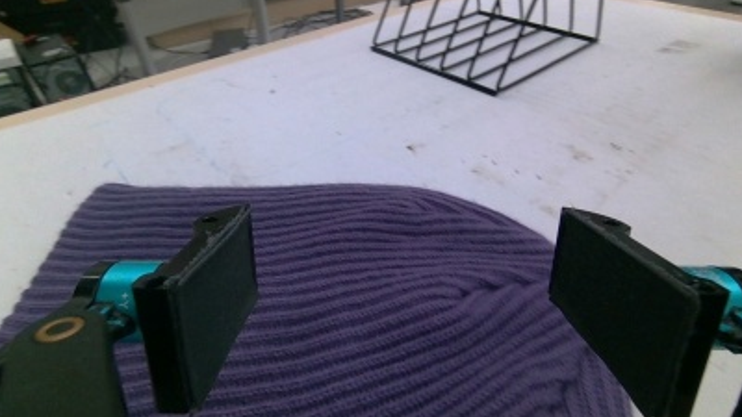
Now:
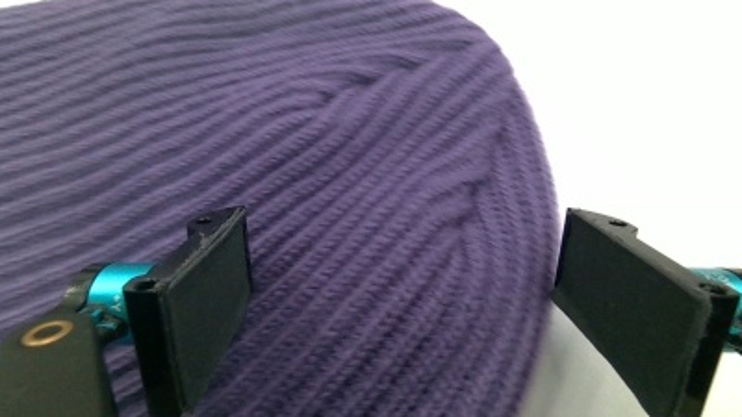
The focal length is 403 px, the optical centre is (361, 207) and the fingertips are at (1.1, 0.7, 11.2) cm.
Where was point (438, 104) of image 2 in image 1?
[542, 316]
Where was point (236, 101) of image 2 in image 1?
[402, 281]
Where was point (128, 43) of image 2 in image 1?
[336, 226]
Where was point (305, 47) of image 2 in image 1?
[449, 252]
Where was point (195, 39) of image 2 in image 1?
[378, 232]
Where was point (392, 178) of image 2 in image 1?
[503, 363]
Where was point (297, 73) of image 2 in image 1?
[445, 271]
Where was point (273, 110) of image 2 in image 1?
[427, 294]
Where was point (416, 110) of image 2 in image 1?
[525, 316]
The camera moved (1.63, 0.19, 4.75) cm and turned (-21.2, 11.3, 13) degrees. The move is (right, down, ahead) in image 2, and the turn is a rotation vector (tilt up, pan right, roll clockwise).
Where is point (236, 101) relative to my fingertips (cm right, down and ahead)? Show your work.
Match in image 1: (402, 281)
Lens distortion: small
Corrected for the turn = (402, 281) rotated by (21.2, -11.3, -13) degrees = (321, 129)
Disparity in x = 321 - 236 = 85 px
Pixels from centre = 321 - 361 = -40 px
Depth = (focal length × move right - pixels from centre × move ahead) / disparity = (403 × 1.63 - (-40) × 4.75) / 85 = (656.89 - (-190)) / 85 = 846.89 / 85 = 10.0 cm
Right of the camera = (x - centre x) × depth / focal length = (236 - 361) × 10.0 / 403 = -3.1 cm
Down from the camera = (y - centre y) × depth / focal length = (101 - 207) × 10.0 / 403 = -2.6 cm
From the fingertips = (right, down, depth) - fingertips = (-3.1, -2.6, 10.0) - (1.1, 0.7, 11.2) = (-4.2, -3.3, -1.2) cm
Would closing now pinch that exact spot? no
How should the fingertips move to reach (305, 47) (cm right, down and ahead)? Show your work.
Match in image 1: (449, 252)
Lens distortion: small
Corrected for the turn = (449, 252) rotated by (21.2, -11.3, -13) degrees = (360, 89)
Disparity in x = 360 - 305 = 55 px
Pixels from centre = 360 - 361 = -1 px
Depth = (focal length × move right - pixels from centre × move ahead) / disparity = (403 × 1.63 - (-1) × 4.75) / 55 = (656.89 - (-4.75)) / 55 = 661.64 / 55 = 12.0 cm
Right of the camera = (x - centre x) × depth / focal length = (305 - 361) × 12.0 / 403 = -1.7 cm
Down from the camera = (y - centre y) × depth / focal length = (47 - 207) × 12.0 / 403 = -4.8 cm
From the fingertips = (right, down, depth) - fingertips = (-1.7, -4.8, 12.0) - (1.1, 0.7, 11.2) = (-2.8, -5.5, 0.8) cm
Would closing now pinch that exact spot? no
